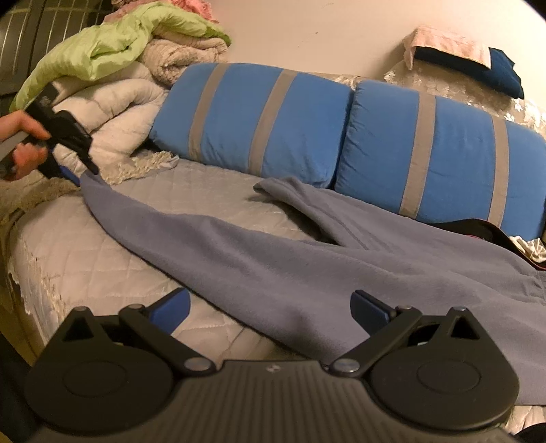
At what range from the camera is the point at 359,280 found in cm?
25.2

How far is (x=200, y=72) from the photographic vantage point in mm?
693

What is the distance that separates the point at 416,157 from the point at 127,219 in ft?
1.922

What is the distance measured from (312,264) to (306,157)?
0.405m

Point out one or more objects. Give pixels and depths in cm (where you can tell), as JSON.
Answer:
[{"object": "quilted bed", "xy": [85, 259], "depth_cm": 24.7}, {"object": "green quilt", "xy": [113, 41]}]

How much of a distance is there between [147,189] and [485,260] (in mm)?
713

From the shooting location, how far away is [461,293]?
223 mm

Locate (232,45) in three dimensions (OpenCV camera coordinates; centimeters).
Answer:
(-20.1, -93.4, 100.2)

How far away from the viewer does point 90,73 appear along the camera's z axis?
1.359 ft

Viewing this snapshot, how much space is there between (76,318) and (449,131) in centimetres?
68.5

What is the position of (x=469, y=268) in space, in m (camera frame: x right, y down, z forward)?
(0.337, 0.063, 0.334)

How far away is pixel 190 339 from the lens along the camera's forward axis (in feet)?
0.608

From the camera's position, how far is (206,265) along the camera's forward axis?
26.0cm

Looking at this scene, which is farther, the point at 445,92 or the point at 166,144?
the point at 166,144

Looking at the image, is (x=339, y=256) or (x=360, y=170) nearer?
(x=339, y=256)

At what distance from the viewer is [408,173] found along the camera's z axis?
0.512m

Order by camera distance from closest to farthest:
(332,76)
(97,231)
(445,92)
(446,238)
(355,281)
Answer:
1. (355,281)
2. (97,231)
3. (446,238)
4. (445,92)
5. (332,76)

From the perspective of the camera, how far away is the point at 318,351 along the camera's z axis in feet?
0.563
